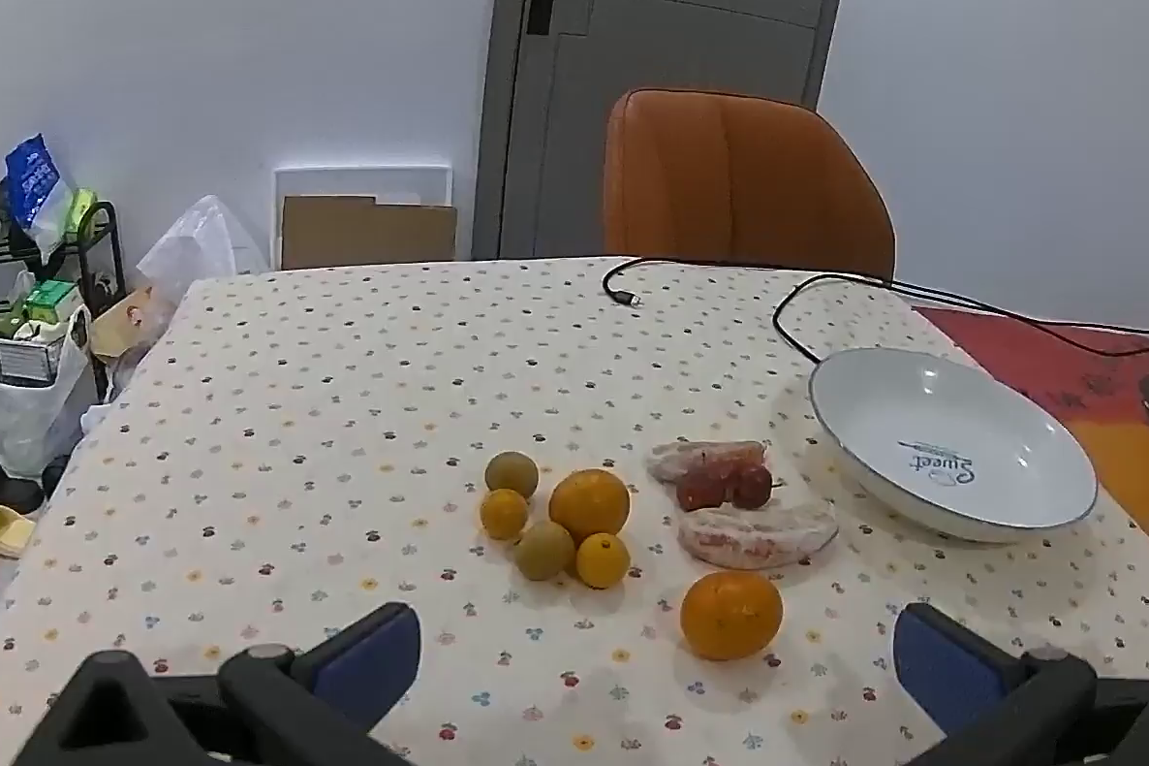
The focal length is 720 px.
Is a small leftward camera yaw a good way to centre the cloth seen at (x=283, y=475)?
Yes
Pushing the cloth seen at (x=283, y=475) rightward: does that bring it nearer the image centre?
Yes
